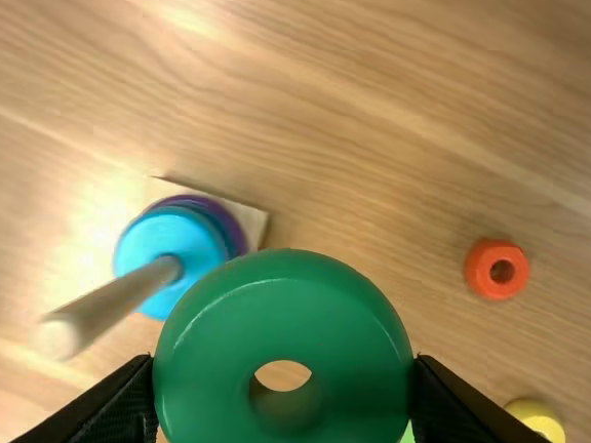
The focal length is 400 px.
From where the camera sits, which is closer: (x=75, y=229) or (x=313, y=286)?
(x=313, y=286)

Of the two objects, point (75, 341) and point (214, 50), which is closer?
point (75, 341)

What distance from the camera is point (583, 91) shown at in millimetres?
290

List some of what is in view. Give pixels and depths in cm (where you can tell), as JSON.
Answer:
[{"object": "yellow ring", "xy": [537, 420]}, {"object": "dark green ring", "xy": [208, 373]}, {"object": "orange ring", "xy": [496, 268]}, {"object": "table", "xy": [372, 168], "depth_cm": 28.9}]

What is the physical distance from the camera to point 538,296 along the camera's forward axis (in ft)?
0.99

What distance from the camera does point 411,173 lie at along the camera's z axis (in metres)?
0.29

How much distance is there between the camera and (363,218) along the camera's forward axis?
11.49 inches

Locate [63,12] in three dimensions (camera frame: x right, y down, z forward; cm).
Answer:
(-16.1, -14.5, 27.2)

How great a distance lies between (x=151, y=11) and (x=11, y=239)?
0.19 m

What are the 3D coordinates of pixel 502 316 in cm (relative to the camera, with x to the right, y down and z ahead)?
(15.6, 7.2, 30.2)

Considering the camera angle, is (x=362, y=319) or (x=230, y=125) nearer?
(x=362, y=319)

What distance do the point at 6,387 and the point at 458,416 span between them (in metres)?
0.35

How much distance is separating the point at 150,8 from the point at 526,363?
38.0cm

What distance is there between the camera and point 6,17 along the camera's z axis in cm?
27.0

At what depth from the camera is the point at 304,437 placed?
0.08 m

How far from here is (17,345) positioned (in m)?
0.29

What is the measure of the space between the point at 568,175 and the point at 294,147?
0.20 m

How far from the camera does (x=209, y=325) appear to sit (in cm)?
8.0
